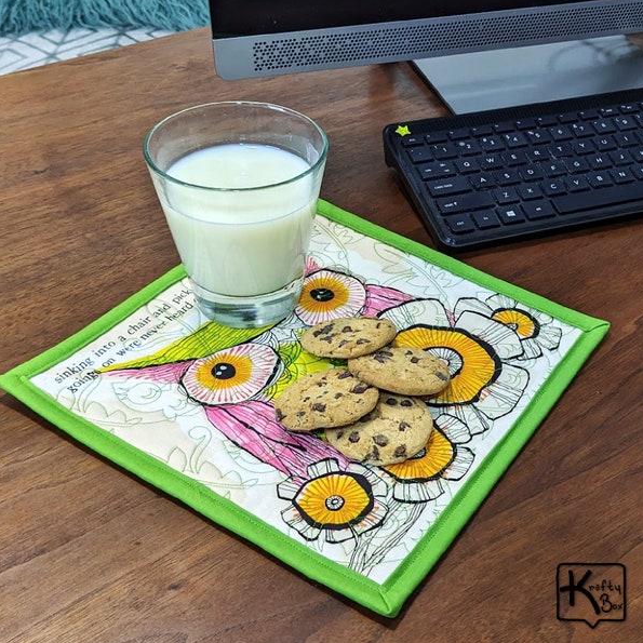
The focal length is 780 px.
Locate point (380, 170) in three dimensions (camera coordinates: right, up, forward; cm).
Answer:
(5, 14, 69)

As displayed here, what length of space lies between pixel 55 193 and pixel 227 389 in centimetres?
29

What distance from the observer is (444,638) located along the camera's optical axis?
1.21 ft

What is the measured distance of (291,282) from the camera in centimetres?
54

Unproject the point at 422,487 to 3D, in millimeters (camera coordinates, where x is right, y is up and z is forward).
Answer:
(55, -91, 425)

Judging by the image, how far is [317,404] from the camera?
17.6 inches

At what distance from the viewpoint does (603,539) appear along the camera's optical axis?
0.41 m

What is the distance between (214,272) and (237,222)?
0.16 feet

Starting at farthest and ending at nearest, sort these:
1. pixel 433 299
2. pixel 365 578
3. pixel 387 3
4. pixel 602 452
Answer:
pixel 387 3 → pixel 433 299 → pixel 602 452 → pixel 365 578

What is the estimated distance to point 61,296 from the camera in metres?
0.56

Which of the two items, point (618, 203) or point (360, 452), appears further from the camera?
point (618, 203)

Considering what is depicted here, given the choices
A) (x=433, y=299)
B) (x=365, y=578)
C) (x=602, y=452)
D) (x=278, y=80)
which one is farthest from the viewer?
(x=278, y=80)

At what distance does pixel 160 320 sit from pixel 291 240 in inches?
4.3

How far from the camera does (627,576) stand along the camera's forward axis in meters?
0.39

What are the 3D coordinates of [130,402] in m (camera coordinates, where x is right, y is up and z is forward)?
(-0.12, -0.05, 0.48)

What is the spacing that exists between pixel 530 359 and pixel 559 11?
400mm

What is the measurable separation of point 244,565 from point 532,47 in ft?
2.25

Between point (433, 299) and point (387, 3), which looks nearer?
point (433, 299)

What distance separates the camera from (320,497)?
42 centimetres

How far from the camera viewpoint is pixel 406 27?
0.69 m

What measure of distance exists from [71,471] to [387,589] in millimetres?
193

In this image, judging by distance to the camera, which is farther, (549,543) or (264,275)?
(264,275)

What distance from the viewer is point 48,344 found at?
1.72 ft
